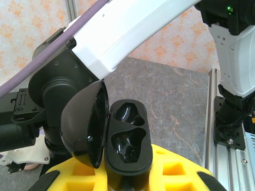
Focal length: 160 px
[request] Please report the distance between the lens and the aluminium frame rail seen at (210, 131).
[reply] 431mm.
[request] Nearer to camera: the surface at (165, 130), or the open black charging case seen at (128, 143)?
[reply] The open black charging case seen at (128, 143).
[request] the surface at (175, 71) further from lens than the lid seen at (85, 127)
Return a boolean.
[reply] True
